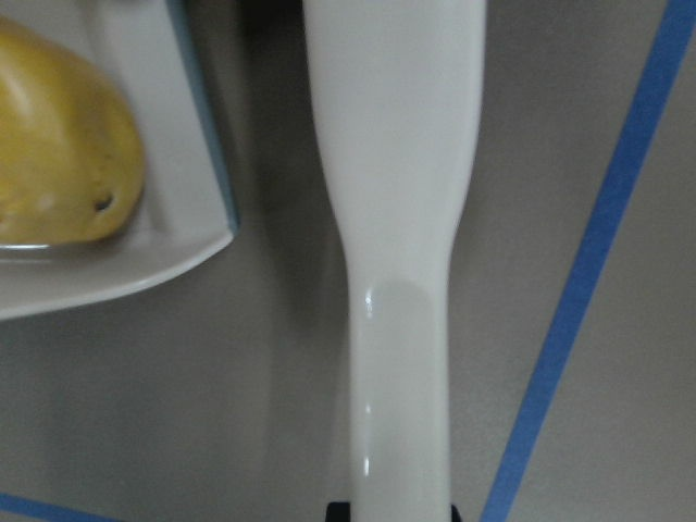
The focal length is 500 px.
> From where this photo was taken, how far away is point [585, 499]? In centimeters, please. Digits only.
19.9
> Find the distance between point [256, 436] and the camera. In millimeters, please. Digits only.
203
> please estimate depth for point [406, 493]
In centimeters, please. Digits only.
11.9
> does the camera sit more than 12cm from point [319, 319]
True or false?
True.
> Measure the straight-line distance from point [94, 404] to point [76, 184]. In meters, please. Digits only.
0.116
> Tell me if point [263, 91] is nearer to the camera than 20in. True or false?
True.
